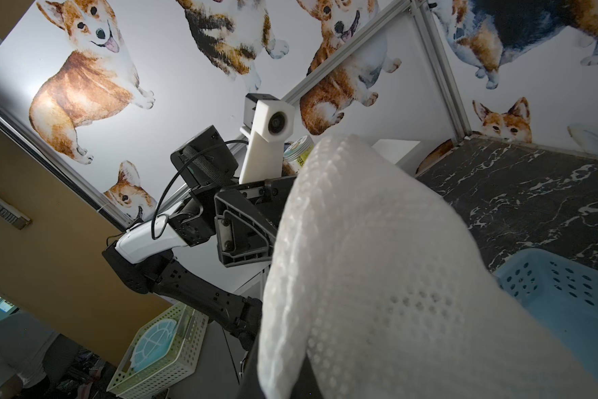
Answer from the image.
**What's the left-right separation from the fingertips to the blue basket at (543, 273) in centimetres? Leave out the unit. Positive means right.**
37.6

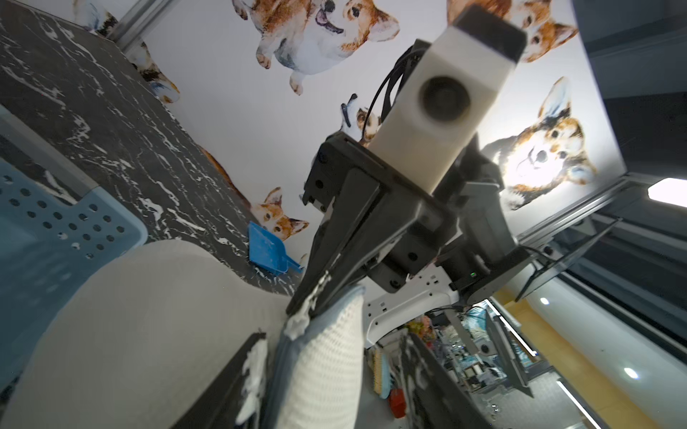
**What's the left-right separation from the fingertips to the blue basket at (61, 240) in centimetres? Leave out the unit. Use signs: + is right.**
-28.4

